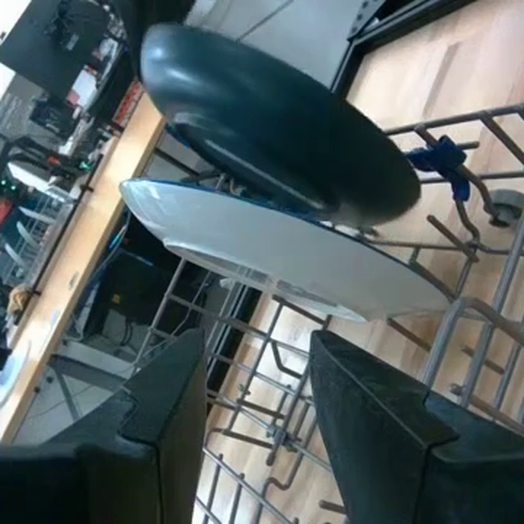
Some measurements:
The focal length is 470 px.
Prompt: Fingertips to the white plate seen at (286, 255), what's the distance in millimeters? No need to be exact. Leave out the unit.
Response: 116

